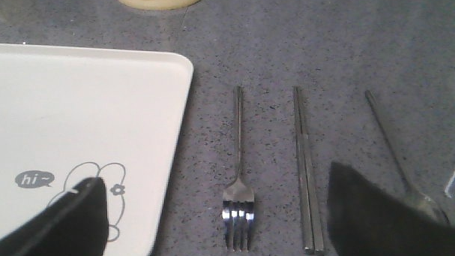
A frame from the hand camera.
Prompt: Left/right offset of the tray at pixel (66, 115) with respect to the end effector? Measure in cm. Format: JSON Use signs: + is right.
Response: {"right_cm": -14.9}

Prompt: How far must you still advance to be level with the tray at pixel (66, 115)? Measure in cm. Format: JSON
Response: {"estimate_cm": 23.7}

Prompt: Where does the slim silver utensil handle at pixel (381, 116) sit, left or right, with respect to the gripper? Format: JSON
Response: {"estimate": "right"}

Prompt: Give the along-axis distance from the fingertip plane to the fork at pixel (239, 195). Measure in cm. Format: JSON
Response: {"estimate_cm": 14.9}

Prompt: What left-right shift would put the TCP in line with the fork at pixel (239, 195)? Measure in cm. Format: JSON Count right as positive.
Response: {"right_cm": 1.7}

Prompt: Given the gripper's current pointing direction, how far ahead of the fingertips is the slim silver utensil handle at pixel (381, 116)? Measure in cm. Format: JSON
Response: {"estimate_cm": 23.9}

